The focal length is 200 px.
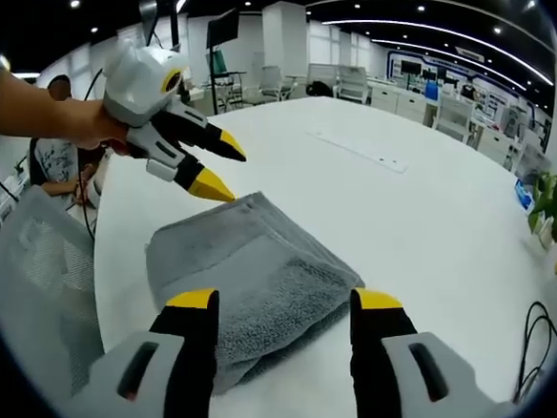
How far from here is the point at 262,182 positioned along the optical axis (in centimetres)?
36.0

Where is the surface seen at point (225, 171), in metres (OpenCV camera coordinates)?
(-0.109, -0.077, 0.402)

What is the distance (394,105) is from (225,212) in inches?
109.05

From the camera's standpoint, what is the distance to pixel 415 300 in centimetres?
17.2

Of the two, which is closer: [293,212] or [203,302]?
[203,302]

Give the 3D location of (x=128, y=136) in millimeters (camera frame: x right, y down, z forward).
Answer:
(-148, -70, 149)

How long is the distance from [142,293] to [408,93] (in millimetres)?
3347

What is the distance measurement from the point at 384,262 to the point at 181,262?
245 millimetres

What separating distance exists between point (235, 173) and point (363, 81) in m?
2.88

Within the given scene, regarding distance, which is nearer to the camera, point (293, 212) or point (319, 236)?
point (319, 236)

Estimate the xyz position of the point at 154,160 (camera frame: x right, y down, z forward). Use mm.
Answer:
(-116, -44, 159)

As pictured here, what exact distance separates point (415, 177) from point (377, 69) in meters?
7.52

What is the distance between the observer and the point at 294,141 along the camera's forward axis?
0.50 metres

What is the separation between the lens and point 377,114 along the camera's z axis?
0.77 meters

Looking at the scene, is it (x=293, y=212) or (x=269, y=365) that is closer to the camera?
(x=269, y=365)

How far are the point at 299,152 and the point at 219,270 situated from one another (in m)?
0.34

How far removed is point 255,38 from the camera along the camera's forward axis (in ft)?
11.92

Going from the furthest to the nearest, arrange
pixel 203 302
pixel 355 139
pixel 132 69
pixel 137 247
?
pixel 355 139, pixel 137 247, pixel 132 69, pixel 203 302

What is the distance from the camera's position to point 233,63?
3.75m

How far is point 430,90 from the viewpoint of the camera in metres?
2.10

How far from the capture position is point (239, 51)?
11.974 ft

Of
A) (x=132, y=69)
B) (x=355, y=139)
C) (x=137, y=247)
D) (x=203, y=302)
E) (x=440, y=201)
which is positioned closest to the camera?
(x=203, y=302)

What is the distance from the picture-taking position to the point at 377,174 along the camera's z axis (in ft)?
1.22
